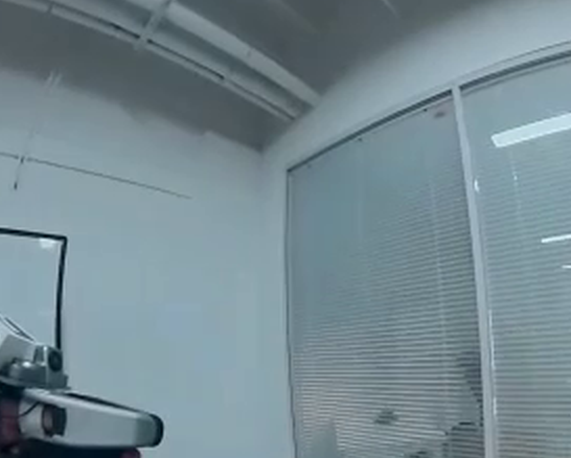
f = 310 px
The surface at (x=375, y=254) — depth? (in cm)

Roughly 140.6 cm

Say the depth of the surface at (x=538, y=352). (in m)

Roughly 0.736 m

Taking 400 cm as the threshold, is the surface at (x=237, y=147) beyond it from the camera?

No

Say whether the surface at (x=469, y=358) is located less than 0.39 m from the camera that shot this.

No

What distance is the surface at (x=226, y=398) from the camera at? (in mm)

Roughly 1583 mm

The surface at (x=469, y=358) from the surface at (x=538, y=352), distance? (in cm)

Roughly 25.7 cm

